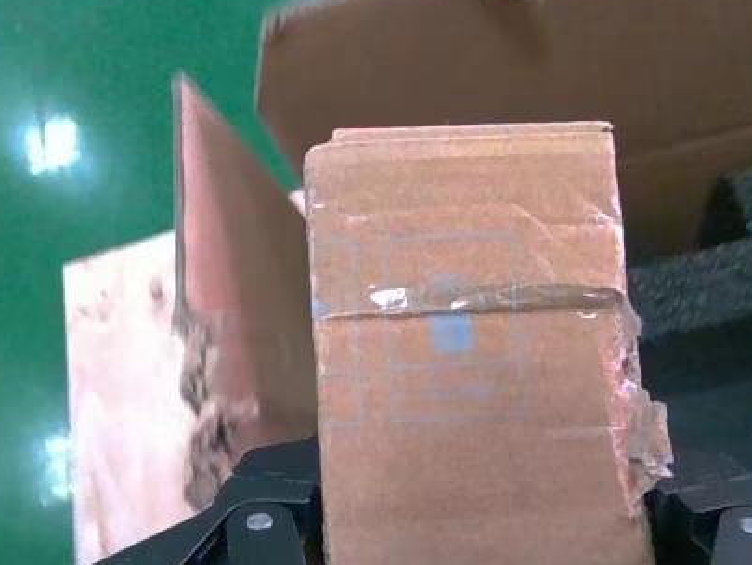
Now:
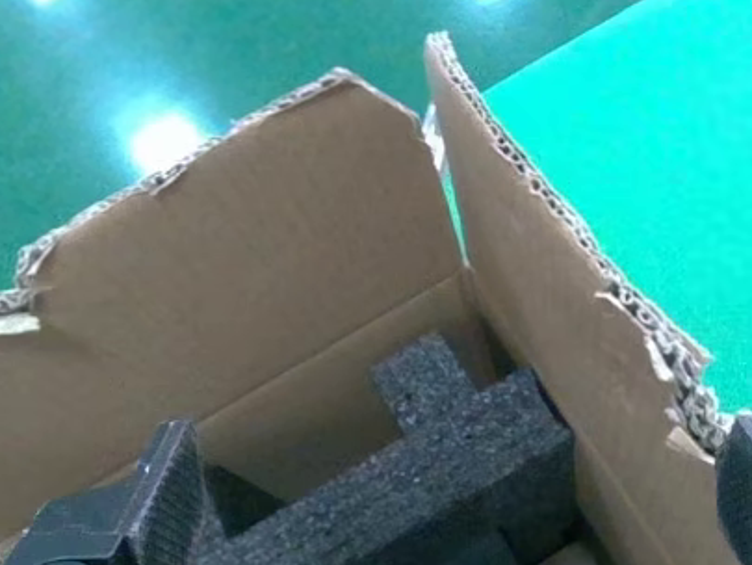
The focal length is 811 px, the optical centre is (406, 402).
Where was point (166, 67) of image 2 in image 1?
out of view
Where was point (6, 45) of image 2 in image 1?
out of view
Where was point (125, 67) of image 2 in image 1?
out of view
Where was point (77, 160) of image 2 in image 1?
out of view
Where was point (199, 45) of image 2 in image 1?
out of view
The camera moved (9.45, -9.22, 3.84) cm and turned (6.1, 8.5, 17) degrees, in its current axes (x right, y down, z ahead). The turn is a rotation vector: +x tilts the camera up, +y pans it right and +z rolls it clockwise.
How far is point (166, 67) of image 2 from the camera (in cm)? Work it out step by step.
Match in image 1: out of view, so can't triangulate
Estimated depth ≈ 50.9 cm
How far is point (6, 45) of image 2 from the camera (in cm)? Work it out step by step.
Match in image 1: out of view, so can't triangulate
Estimated depth ≈ 53.8 cm
